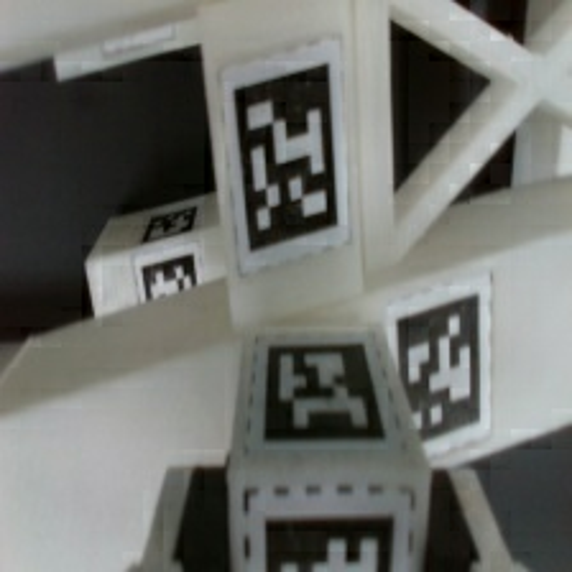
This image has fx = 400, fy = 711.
**Now determine: point column 62, row 141 or point column 325, row 54, which is farther from the camera?**
point column 62, row 141

**Now determine: point column 514, row 368 or point column 208, row 225, which is farther from the camera?**
point column 208, row 225

**Now determine: point column 49, row 118 or point column 70, row 468, which is farther from the camera?**
point column 49, row 118

